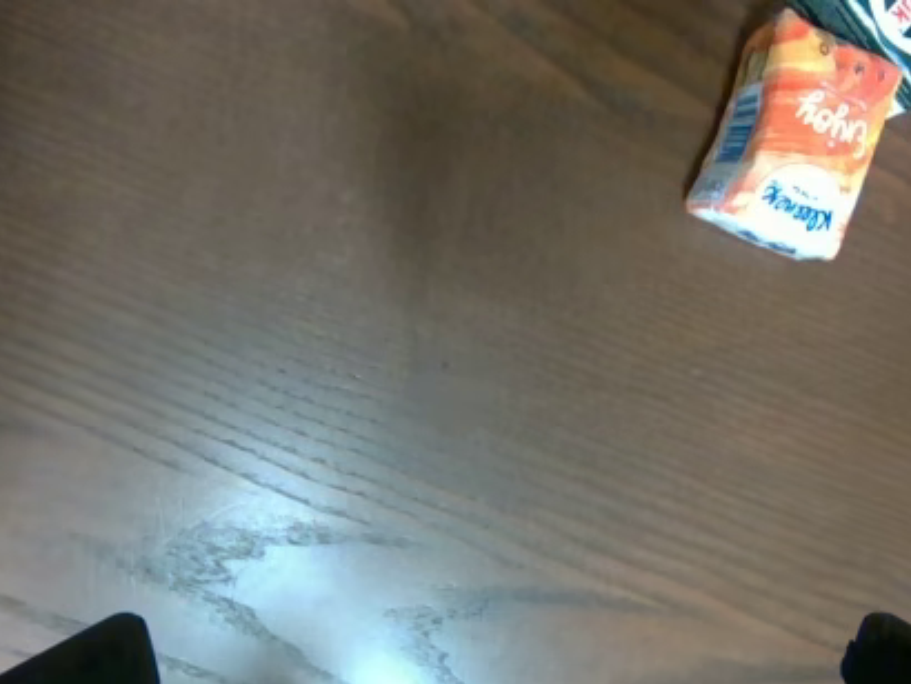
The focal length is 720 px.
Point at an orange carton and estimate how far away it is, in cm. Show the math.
Location: (778, 187)
Edge pixels: (726, 109), (869, 164)
Apparent size = √((869 − 726)² + (164 − 109)²) = 153 px
True size ≈ 5.4 cm
Distance = focal length × true size ÷ apparent size = 720 × 5.4 ÷ 153 = 25.4 cm
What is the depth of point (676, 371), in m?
0.290
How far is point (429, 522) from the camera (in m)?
0.283
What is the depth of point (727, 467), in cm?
29.9
